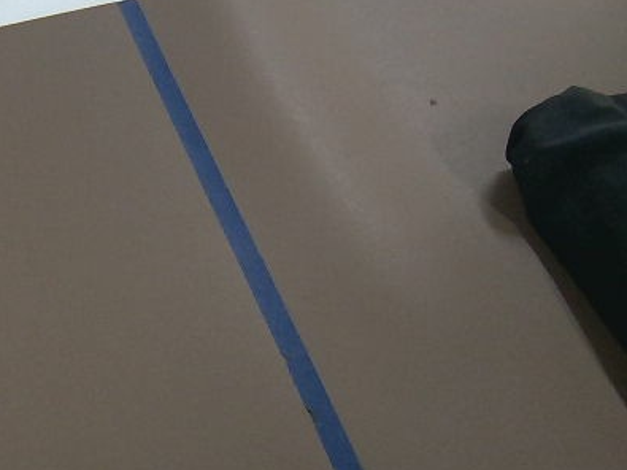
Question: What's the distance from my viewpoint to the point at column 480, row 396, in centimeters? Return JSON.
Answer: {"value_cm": 29.0}

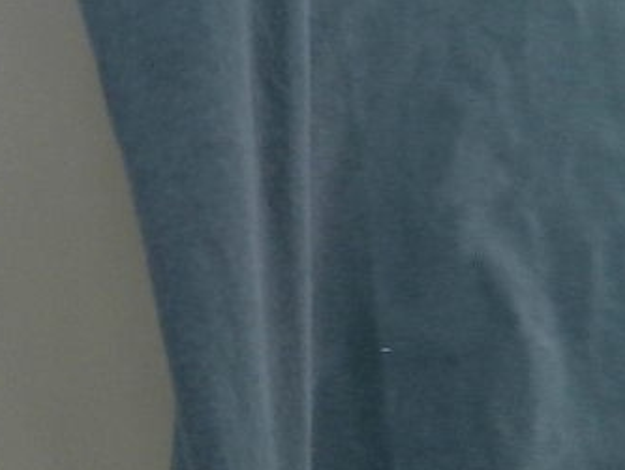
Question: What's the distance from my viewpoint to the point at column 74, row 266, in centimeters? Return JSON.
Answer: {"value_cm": 20.5}

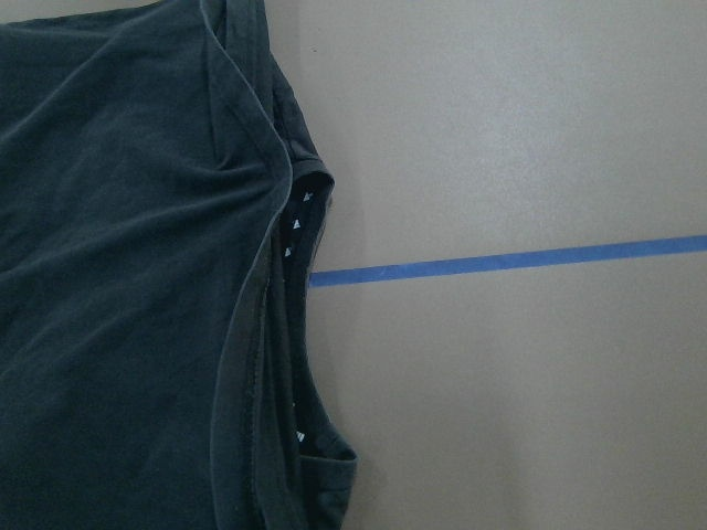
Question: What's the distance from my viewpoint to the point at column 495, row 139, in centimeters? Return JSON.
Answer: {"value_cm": 34.5}

